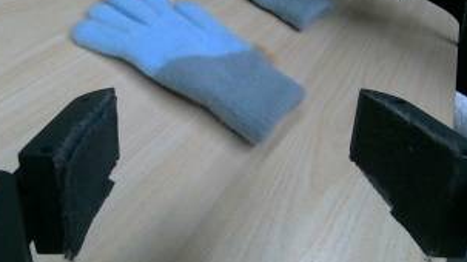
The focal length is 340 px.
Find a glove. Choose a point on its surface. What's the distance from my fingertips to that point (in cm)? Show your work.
Where the fingertips would meet: pixel (235, 110), depth ≈ 11.4 cm
Glove: pixel (167, 37), depth ≈ 19.7 cm
Forward = object depth - fingertip depth = 19.7 - 11.4 = 8.3 cm
Right of the fingertips ≈ -3.3 cm
Down from the fingertips ≈ -3.7 cm
Distance = sqrt(forward^2 + right^2 + down^2) = sqrt(8.3^2 + (-3.3)^2 + (-3.7)^2) = 9.7 cm
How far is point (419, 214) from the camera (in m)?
0.074
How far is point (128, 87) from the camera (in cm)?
17.8
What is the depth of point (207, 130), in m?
0.174
